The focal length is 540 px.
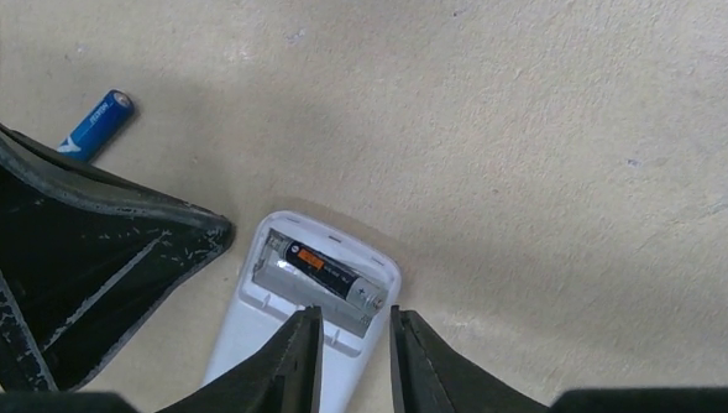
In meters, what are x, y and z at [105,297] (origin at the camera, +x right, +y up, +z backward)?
(-0.075, -0.027, -0.155)

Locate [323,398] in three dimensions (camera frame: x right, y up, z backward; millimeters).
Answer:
(-15, -68, -189)

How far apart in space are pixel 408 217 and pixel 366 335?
43mm

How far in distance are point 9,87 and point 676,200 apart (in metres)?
0.25

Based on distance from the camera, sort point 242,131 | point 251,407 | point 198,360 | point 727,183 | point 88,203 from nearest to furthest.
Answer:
1. point 251,407
2. point 88,203
3. point 727,183
4. point 242,131
5. point 198,360

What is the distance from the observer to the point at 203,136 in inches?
7.95

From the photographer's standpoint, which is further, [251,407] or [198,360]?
[198,360]

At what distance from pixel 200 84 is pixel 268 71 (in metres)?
0.03

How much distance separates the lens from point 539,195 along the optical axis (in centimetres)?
17.4

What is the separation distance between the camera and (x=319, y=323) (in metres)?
0.15

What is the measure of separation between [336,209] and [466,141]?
51mm

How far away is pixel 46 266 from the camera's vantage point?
0.447 ft

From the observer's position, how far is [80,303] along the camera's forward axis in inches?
5.73

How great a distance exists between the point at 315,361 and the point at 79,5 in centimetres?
16.8

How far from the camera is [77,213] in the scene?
13.4 centimetres

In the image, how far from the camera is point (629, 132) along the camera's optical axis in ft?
0.54

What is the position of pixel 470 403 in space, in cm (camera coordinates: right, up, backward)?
(1.6, -2.9, -7.8)

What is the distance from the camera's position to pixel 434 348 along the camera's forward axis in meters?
0.11

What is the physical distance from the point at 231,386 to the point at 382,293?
0.306 feet

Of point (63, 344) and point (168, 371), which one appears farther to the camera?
point (168, 371)

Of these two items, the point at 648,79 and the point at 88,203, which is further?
the point at 648,79

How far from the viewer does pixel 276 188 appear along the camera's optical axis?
0.649 feet

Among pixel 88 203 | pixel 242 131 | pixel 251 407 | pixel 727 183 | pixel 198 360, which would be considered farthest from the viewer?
pixel 198 360
